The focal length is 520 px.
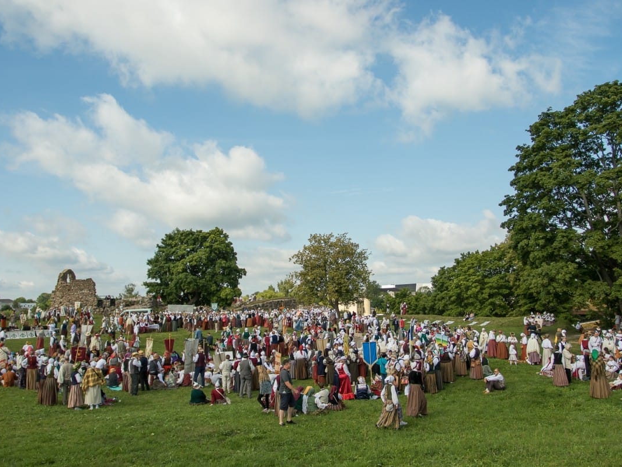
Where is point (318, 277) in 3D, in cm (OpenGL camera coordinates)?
(59, -381, -4537)

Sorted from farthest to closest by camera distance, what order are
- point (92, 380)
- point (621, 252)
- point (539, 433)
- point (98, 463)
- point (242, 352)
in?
1. point (621, 252)
2. point (242, 352)
3. point (92, 380)
4. point (539, 433)
5. point (98, 463)

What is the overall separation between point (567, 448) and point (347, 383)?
25.5 ft

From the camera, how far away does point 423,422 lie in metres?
14.3

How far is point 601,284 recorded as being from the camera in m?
30.1

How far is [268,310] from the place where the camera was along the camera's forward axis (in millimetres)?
58520

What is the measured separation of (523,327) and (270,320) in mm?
18695

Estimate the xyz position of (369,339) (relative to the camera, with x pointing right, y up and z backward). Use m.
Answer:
(2.78, -5.06, -25.03)

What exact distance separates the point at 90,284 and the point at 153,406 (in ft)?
127

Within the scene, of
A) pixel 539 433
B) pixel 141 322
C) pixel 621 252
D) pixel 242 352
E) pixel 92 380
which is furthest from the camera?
pixel 141 322

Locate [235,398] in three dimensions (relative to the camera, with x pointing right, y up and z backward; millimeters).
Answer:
(-2727, -5908, -18654)

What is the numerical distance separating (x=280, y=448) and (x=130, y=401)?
814cm

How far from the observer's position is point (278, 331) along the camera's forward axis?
3246cm

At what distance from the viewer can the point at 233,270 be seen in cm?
6097

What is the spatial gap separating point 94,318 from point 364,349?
106 feet

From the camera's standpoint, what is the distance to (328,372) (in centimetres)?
2016

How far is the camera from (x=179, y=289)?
58172 mm

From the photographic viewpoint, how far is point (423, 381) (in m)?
18.2

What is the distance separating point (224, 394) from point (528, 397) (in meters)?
10.0

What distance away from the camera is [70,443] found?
11801 millimetres

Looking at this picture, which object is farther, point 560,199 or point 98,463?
point 560,199

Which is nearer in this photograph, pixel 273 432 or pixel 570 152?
pixel 273 432

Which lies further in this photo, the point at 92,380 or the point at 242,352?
the point at 242,352
